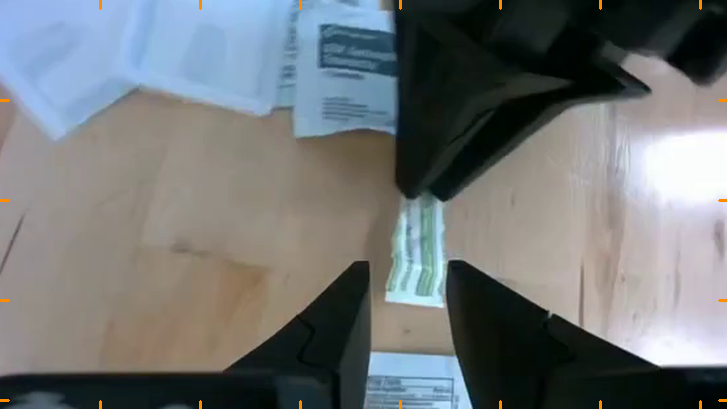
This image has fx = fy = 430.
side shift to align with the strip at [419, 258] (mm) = right: 5
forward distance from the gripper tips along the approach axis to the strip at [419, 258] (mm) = 53
